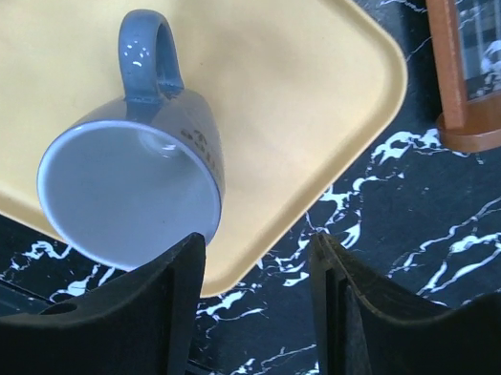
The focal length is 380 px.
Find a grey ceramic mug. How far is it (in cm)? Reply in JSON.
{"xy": [130, 179], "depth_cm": 16.5}
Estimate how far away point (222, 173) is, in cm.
15.9
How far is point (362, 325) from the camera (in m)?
0.069
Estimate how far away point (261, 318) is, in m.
0.318
